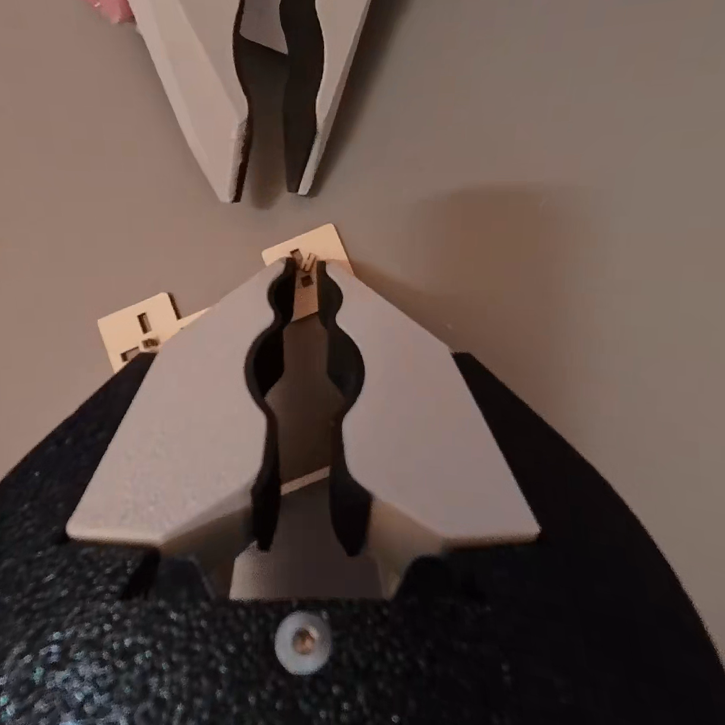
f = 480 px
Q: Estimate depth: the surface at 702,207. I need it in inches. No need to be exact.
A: 6
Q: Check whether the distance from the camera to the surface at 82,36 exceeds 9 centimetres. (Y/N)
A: Y.
